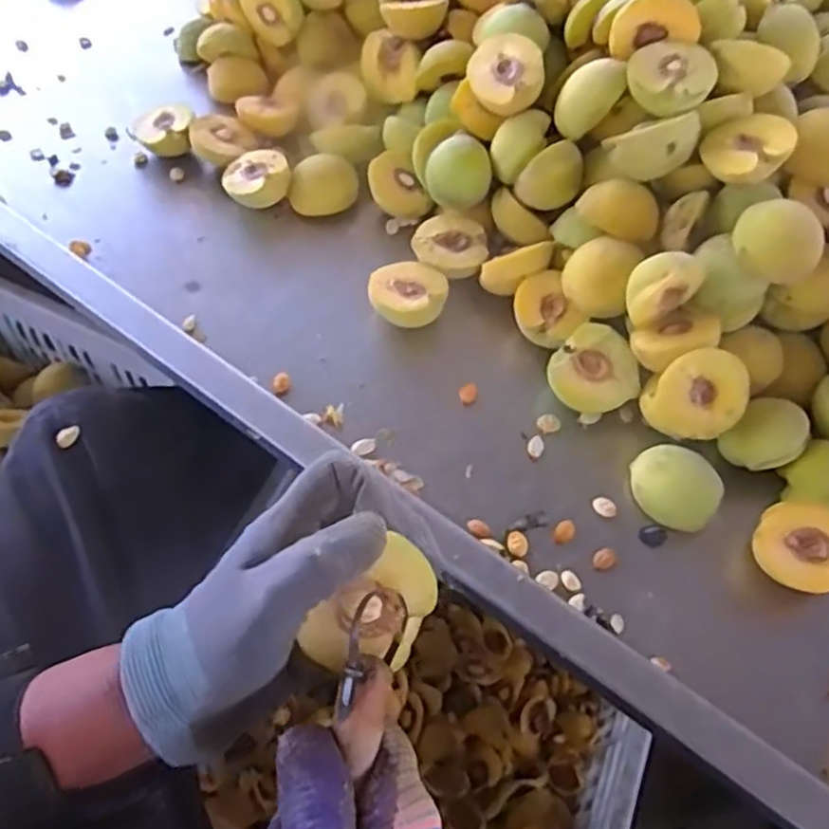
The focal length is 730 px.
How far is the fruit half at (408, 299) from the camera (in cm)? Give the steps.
Opposite edges: (367, 293), (448, 293)
Real size ≈ 6.4 cm
Size in pixels = 448 − 367 = 81 px
Distance from the camera = focal length × real size / size in pixels = 730 × 6.4 / 81 = 57.7 cm
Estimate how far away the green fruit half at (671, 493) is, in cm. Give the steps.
Opposite edges: (630, 488), (724, 488)
Real size ≈ 6.3 cm
Size in pixels = 724 − 630 = 94 px
Distance from the camera = focal length × real size / size in pixels = 730 × 6.3 / 94 = 48.9 cm
